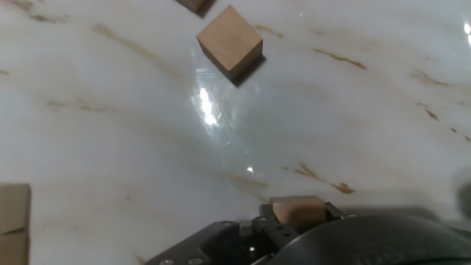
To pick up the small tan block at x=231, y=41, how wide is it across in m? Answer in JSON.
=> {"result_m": 0.036}
